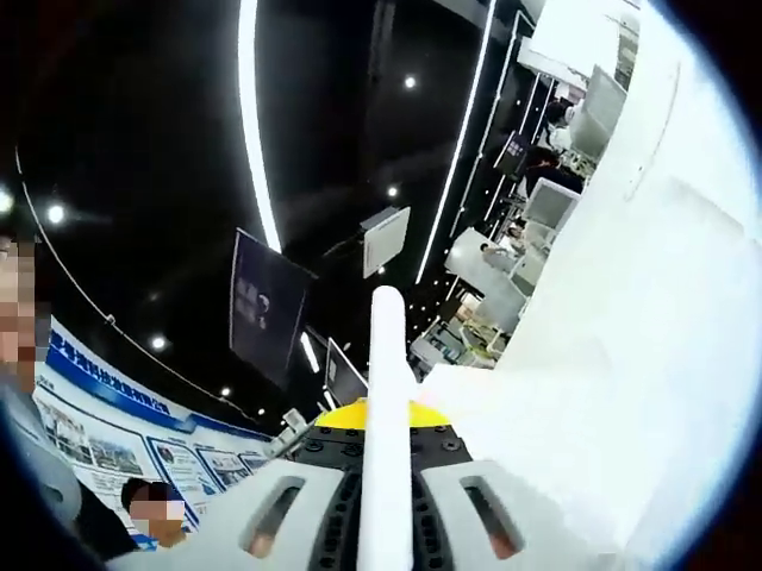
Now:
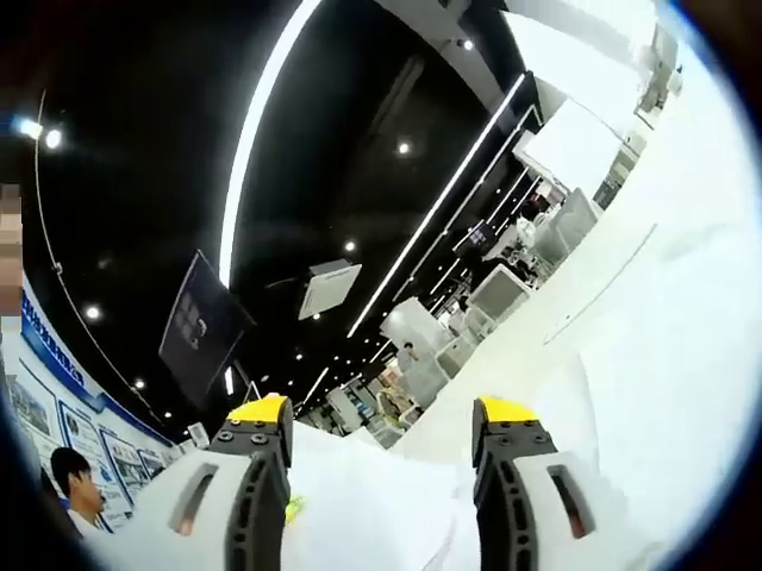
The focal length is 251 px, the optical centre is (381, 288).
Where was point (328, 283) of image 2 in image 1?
[382, 234]
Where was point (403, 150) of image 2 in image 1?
[409, 85]
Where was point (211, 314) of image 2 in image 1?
[269, 286]
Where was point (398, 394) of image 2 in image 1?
[480, 324]
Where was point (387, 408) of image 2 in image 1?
[472, 341]
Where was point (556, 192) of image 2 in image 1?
[575, 90]
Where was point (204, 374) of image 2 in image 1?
[279, 350]
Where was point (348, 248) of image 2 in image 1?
[391, 194]
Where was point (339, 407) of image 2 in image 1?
[425, 356]
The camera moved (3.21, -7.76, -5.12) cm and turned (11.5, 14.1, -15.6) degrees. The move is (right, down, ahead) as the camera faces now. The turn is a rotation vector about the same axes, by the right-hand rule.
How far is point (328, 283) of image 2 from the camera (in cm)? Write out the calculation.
Same point in image 1: (382, 234)
Lens distortion: small
With the camera's turn undone = (382, 234) rotated by (-11.5, -14.1, 15.6) degrees = (328, 278)
Parallax in y = 278 - 283 = -5 px, too small to triangulate
Depth ~ 350.9 cm
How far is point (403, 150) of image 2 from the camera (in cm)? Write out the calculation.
Same point in image 1: (409, 85)
Lens distortion: too large to triangulate
Depth ~ 264.4 cm
